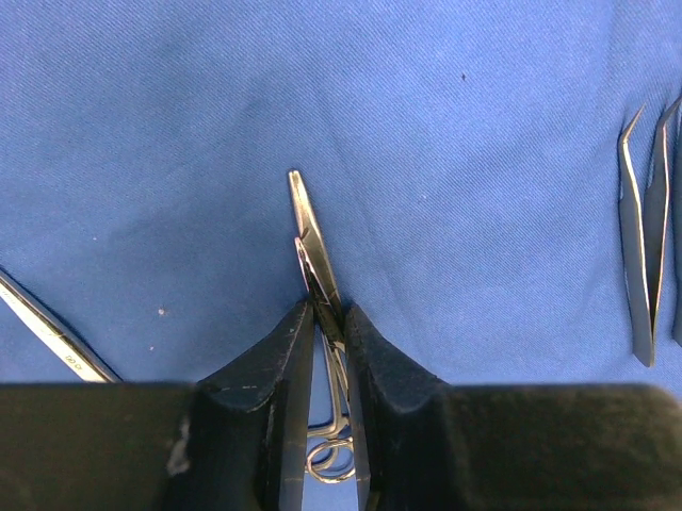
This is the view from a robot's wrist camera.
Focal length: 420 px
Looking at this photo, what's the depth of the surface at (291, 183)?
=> 4.7 inches
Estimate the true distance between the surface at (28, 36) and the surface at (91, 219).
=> 1.8 inches
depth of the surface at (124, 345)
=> 5.5 inches
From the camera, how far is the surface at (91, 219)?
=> 4.6 inches
